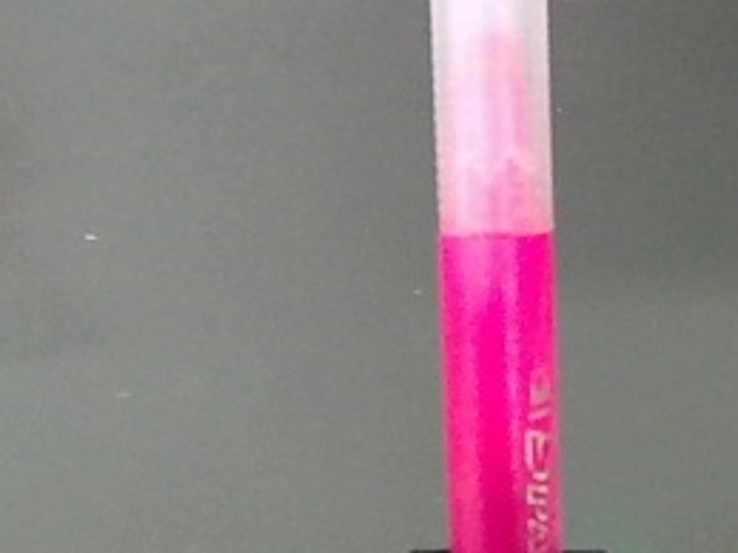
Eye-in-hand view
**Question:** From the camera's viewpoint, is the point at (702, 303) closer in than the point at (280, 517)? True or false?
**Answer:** True.

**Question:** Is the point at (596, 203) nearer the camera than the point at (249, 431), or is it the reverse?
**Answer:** The point at (596, 203) is nearer.

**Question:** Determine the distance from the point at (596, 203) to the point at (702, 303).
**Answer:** I get 66 mm.

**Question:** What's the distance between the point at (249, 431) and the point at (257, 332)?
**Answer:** It's about 65 mm.

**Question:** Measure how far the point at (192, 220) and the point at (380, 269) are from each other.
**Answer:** Around 74 mm, point to point.

